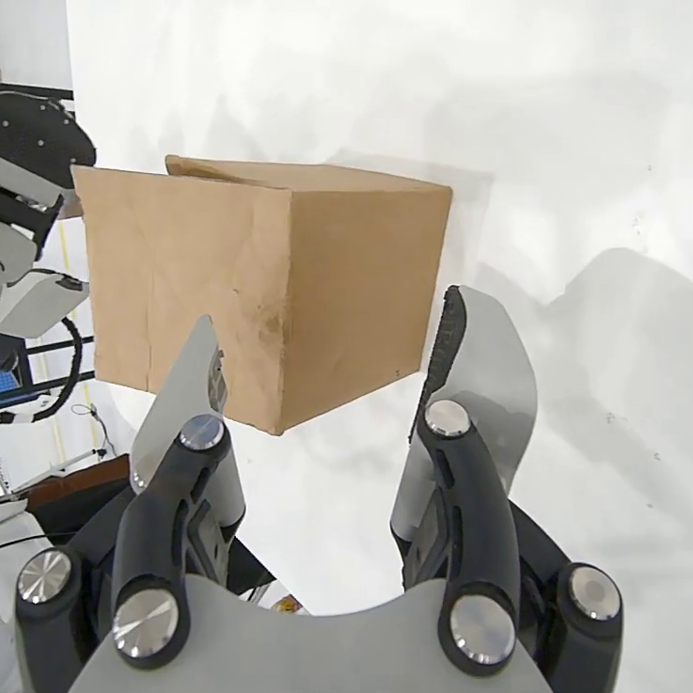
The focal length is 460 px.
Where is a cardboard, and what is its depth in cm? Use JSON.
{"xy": [311, 268], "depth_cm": 13.4}
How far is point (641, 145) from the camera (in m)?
0.13
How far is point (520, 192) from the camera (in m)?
0.16
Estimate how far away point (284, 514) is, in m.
0.32
